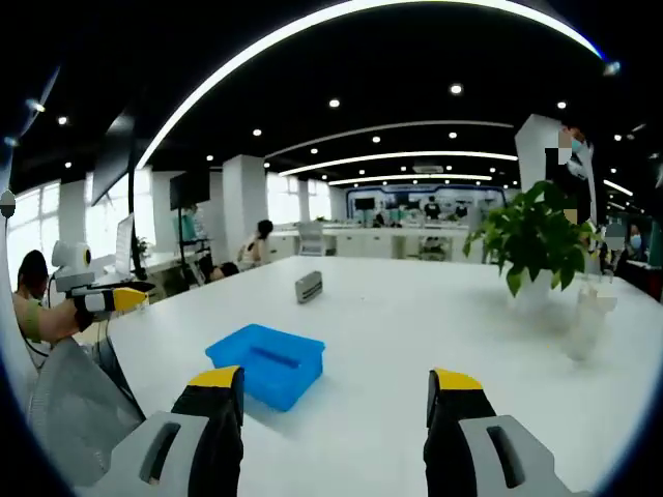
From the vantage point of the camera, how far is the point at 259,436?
0.206m

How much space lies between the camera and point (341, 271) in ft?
3.899

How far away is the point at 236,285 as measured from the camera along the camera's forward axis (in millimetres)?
971

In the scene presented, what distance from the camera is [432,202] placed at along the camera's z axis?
16.213ft

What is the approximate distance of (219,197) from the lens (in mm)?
3743

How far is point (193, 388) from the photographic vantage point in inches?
3.78

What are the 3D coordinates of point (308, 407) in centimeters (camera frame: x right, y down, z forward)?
(-3.8, 20.4, 26.8)

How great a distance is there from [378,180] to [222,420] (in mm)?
5790

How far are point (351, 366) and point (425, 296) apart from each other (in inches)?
17.84

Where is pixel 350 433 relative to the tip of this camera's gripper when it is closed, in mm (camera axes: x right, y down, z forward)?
(17, 149, 91)

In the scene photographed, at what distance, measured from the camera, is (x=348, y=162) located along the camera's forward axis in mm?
4640

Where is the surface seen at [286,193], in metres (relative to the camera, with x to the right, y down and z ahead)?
(-1.209, -1.852, 5.247)

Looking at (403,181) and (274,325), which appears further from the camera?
(403,181)

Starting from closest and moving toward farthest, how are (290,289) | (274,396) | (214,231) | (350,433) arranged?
(350,433), (274,396), (290,289), (214,231)

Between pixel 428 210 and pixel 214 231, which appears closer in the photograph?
pixel 214 231

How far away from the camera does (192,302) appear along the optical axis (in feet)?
2.358

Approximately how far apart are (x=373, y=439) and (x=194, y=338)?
1.560 ft

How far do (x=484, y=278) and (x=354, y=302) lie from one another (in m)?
0.691

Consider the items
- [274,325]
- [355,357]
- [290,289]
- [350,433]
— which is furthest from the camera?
[290,289]

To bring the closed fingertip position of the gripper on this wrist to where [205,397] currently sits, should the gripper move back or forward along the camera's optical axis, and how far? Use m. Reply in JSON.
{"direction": "back", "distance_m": 0.034}

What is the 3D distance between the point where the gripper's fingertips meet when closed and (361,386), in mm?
231

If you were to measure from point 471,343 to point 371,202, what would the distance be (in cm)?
468.8

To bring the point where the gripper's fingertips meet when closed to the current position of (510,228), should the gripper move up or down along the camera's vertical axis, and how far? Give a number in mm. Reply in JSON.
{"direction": "up", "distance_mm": 147}

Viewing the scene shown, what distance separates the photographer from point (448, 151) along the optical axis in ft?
11.748

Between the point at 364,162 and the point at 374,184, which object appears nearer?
the point at 364,162

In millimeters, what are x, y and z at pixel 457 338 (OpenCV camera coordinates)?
(280, 163, 423)

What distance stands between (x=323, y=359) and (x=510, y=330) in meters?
0.456
